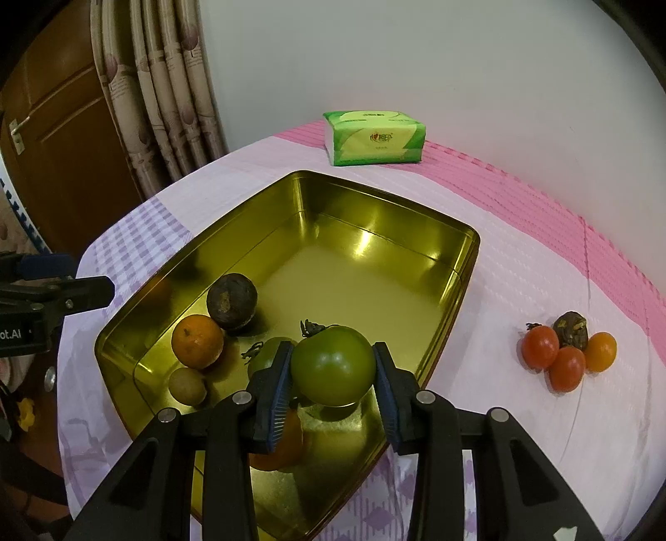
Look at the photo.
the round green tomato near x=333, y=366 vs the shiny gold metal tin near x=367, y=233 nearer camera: the round green tomato
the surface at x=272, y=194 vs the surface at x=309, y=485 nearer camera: the surface at x=309, y=485
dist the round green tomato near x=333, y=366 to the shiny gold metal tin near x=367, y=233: 0.16 m
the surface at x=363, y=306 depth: 0.18 m
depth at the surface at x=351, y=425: 0.13 m
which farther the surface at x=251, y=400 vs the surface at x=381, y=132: the surface at x=381, y=132
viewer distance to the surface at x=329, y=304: 0.18 m
